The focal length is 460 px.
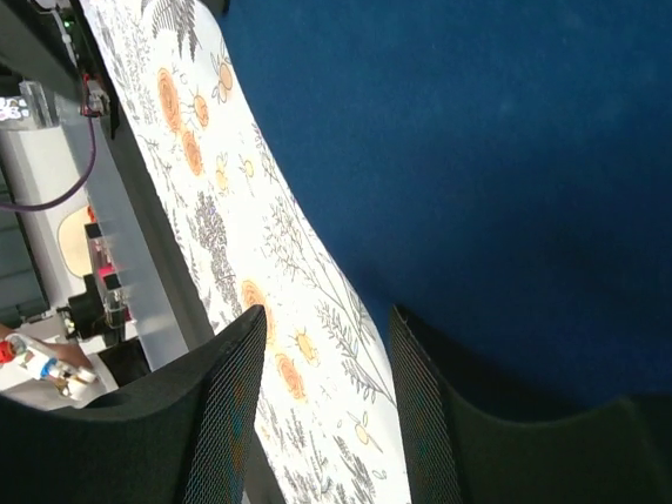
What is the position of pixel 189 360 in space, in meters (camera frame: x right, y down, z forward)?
(-0.031, 0.023, 0.097)

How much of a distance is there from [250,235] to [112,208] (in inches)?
18.88

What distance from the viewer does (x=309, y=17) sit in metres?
0.14

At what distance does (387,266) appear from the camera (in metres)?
0.15

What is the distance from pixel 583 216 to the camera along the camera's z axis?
0.09m

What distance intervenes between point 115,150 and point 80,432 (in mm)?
510

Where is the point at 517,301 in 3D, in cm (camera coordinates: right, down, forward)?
(4.3, 1.2, 10.9)

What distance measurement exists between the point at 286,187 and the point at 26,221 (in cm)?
239.5

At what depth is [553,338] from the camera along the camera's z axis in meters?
0.10

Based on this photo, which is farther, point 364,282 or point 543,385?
point 364,282

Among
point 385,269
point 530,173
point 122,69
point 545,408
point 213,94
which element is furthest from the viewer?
point 122,69

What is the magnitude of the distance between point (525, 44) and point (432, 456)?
0.265 feet

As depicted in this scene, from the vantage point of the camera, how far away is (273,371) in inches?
10.83

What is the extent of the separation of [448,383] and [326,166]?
0.309 ft

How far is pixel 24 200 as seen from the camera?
2168mm

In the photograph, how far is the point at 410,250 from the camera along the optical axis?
0.14m

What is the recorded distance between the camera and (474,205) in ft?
0.36

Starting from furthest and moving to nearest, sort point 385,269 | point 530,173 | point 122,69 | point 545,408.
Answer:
1. point 122,69
2. point 385,269
3. point 530,173
4. point 545,408

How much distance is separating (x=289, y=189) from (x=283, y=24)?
0.196ft

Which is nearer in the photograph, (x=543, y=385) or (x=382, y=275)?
(x=543, y=385)

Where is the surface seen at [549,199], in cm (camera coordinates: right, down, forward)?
(4.4, -1.1, 9.5)

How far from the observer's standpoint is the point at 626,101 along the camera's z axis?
0.08 m

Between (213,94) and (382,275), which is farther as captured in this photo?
(213,94)
